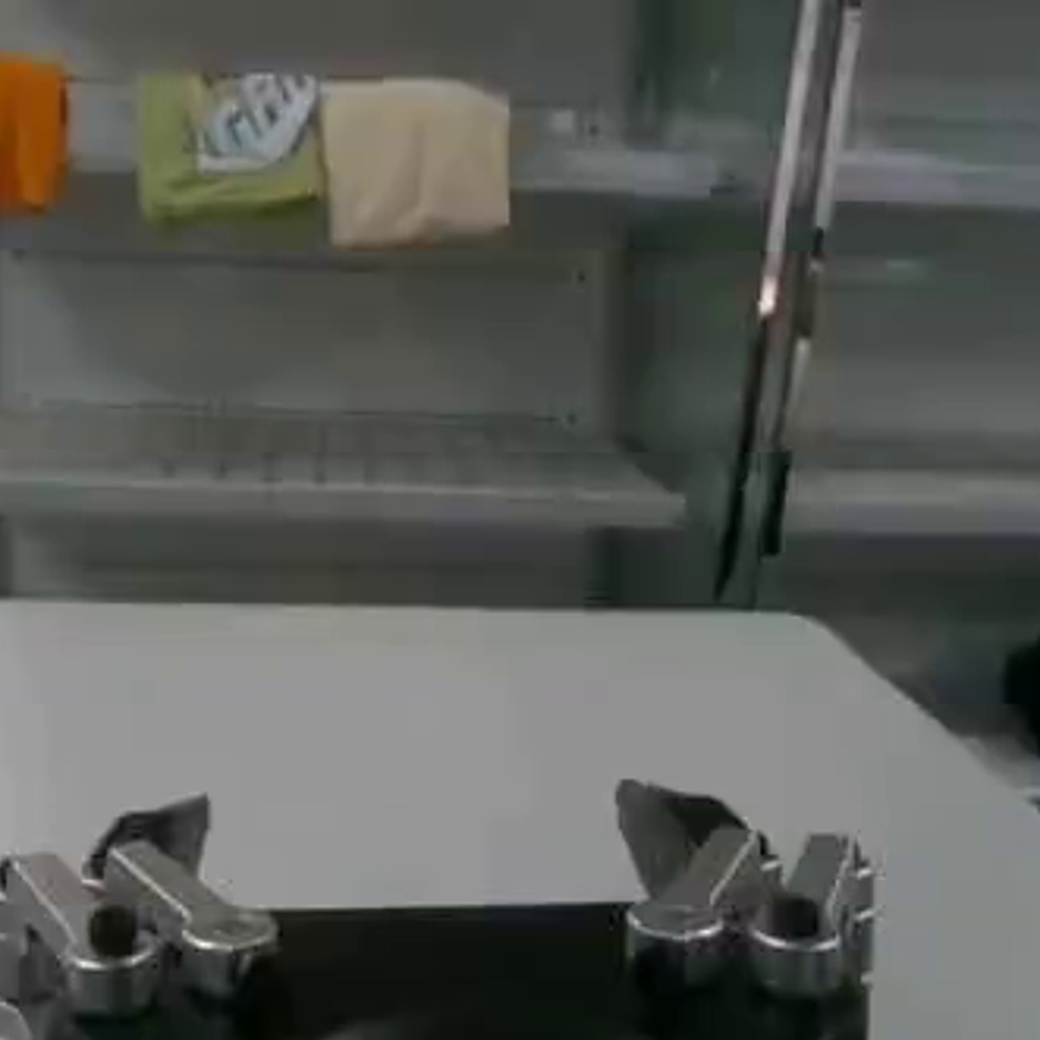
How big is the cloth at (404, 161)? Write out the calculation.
Real size ≈ 18.3 cm
Edges: (327, 166), (506, 155)
Size in the image = √((506 − 327)² + (166 − 155)²) = 179 px
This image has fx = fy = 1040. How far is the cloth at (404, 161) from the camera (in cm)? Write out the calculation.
Depth = focal length × real size / size in the image = 1040 × 18.3 / 179 = 106.3 cm
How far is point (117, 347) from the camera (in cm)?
147.2
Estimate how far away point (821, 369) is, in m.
1.496
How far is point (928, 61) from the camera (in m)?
1.392
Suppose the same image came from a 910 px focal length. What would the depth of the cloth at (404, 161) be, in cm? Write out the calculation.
Depth = focal length × real size / size in the image = 910 × 18.3 / 179 = 93.0 cm
